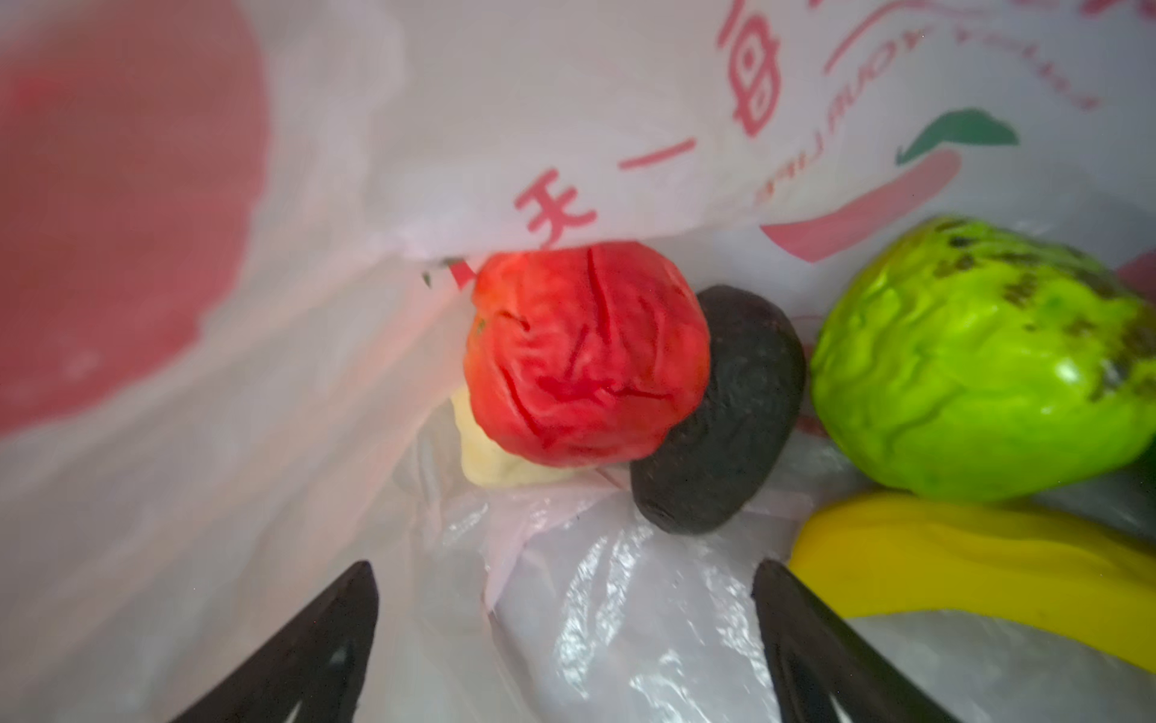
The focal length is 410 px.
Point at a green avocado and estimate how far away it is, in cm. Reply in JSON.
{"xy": [985, 359], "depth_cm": 8.9}
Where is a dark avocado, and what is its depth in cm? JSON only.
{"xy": [708, 468], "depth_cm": 13.3}
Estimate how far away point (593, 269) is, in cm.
10.2
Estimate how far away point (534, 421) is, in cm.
10.1
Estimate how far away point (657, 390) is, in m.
0.10
